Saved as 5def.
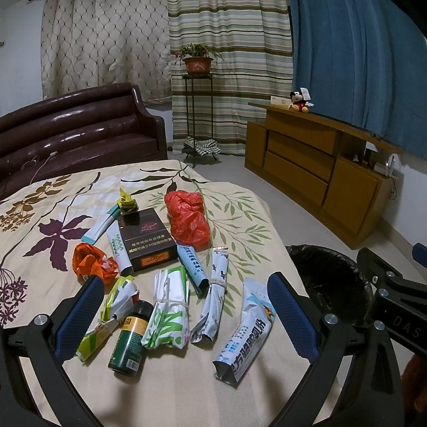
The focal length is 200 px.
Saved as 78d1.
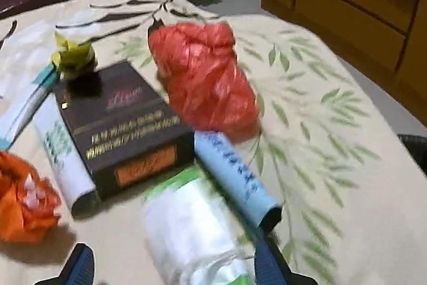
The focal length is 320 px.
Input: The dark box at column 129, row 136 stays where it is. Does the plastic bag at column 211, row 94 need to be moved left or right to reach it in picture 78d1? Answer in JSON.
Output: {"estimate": "left"}
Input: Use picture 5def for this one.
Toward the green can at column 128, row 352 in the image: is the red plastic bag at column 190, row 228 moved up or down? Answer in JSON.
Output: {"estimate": "down"}
